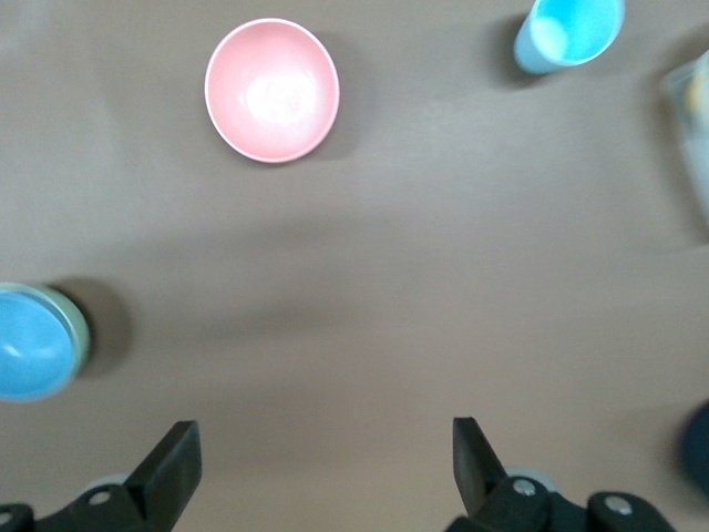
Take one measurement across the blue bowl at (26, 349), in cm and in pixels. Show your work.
True size ≈ 13.0 cm
Edge pixels: (45, 286), (45, 397)
Size in the image = 397 − 286 = 111 px
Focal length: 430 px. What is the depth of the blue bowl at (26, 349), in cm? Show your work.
Distance from the camera = focal length × true size / size in the image = 430 × 13.0 / 111 = 50.4 cm
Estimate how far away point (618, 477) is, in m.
0.556
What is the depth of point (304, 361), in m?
0.543
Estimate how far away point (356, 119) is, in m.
0.480
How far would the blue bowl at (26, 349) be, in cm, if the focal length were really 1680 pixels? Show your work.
Distance from the camera = focal length × true size / size in the image = 1680 × 13.0 / 111 = 196.8 cm
